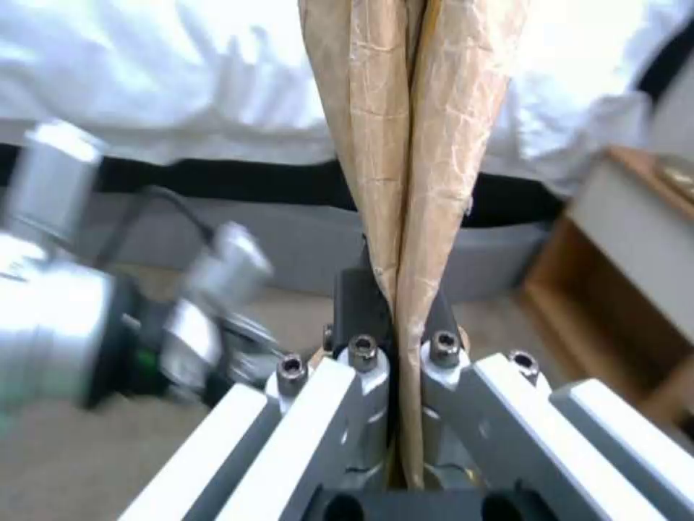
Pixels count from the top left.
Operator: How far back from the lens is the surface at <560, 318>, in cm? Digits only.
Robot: 106.1
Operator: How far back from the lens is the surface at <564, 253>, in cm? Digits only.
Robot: 108.6
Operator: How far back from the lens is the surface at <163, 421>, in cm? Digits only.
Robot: 61.7
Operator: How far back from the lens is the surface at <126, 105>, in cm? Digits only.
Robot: 50.5
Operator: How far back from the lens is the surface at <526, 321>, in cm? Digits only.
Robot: 110.1
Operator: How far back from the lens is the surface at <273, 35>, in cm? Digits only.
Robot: 53.3
